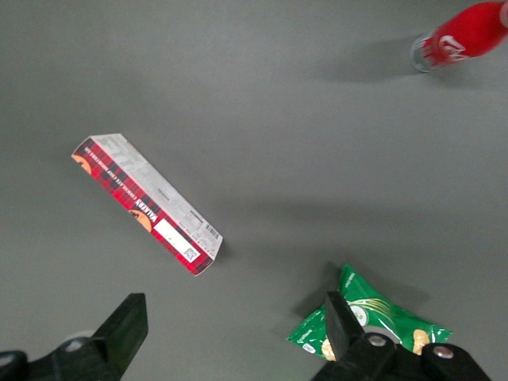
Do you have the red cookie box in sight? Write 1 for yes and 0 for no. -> 1
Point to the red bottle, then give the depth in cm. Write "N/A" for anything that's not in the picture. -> <460, 36>, 32.9 centimeters
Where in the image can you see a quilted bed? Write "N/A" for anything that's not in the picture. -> N/A
